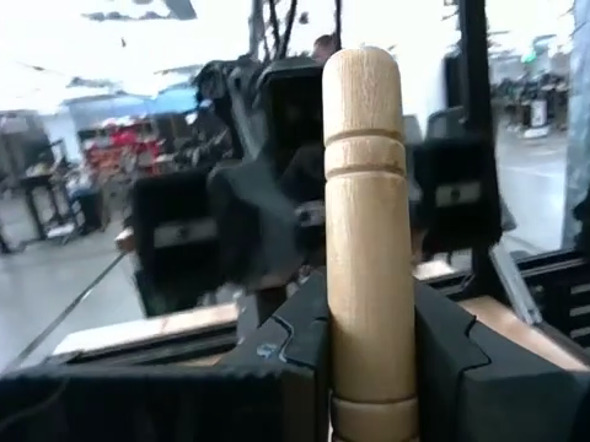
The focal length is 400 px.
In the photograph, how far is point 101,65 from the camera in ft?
15.648

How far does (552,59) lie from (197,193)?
16.662 feet

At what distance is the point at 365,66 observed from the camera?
0.084m

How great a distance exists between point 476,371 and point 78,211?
5759 mm

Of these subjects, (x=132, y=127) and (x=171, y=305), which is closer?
(x=171, y=305)

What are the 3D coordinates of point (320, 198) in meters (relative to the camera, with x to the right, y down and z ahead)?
(0.014, -0.012, 0.217)

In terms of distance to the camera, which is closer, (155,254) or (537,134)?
(155,254)

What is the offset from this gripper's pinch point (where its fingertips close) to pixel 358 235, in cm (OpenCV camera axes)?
(-0.5, -1.7, -2.8)

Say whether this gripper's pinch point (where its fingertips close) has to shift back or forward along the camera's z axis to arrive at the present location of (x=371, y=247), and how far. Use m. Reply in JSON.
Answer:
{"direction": "back", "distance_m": 0.029}

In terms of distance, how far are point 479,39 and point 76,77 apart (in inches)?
207.00

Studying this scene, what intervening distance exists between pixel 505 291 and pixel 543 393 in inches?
27.02

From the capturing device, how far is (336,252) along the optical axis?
0.268ft

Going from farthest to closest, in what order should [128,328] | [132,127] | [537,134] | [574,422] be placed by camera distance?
[132,127] → [537,134] → [128,328] → [574,422]

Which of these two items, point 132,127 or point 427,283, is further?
point 132,127

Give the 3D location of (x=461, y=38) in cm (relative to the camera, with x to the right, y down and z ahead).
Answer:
(24.3, -26.6, 56.3)

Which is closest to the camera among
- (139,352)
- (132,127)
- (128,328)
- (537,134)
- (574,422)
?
(574,422)

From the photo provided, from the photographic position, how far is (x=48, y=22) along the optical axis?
4.581 metres

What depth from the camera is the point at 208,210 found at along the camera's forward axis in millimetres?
194

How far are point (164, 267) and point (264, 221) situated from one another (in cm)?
5.9

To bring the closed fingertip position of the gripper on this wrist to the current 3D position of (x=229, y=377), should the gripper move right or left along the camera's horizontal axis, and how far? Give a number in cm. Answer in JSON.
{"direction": "left", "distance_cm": 2.4}

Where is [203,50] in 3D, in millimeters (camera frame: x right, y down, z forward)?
(-1068, -2002, 4763)

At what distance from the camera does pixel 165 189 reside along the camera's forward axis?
190 mm

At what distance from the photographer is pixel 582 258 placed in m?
0.695

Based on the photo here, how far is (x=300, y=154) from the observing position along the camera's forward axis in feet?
0.721

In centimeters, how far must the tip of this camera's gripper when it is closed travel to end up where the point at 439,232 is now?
11.1

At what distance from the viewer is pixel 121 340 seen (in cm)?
73.4

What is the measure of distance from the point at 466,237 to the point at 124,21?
17.644 feet
